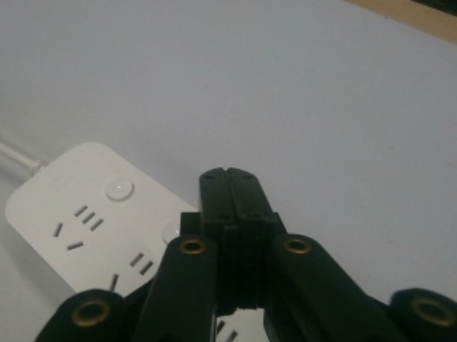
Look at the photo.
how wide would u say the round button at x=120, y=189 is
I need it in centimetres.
1.5 centimetres
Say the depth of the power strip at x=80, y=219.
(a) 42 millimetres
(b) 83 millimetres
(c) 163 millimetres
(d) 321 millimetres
c
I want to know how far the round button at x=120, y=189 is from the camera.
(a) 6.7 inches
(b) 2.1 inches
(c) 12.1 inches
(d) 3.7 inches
a
